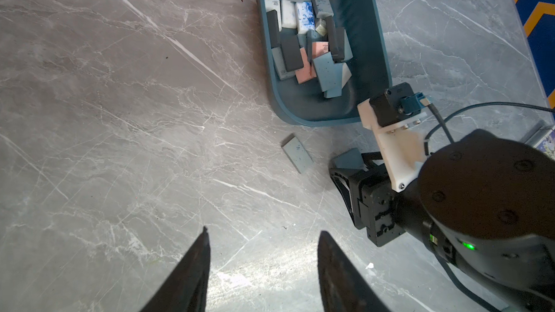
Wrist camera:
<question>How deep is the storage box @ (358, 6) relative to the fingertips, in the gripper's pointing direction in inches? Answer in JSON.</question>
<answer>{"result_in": 11.6}</answer>
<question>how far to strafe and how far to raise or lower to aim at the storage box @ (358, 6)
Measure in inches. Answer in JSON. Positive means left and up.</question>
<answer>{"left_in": -5.5, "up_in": 3.7}</answer>
